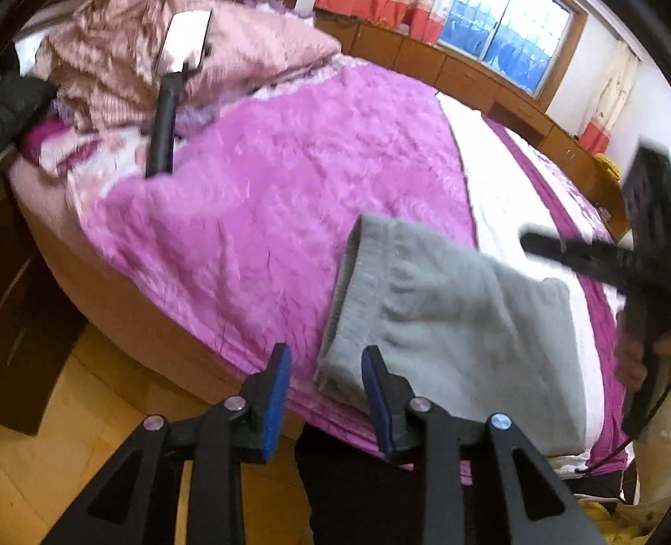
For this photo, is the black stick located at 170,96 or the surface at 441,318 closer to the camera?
I'd say the surface at 441,318.
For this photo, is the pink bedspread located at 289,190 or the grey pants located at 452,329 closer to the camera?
I'd say the grey pants.
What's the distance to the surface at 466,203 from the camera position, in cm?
Depth: 37.9 centimetres.
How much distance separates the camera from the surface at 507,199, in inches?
Its depth is about 18.1 inches.
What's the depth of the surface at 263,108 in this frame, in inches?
I'd estimate 15.3 inches.
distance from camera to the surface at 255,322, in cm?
Maybe 16.9 centimetres.
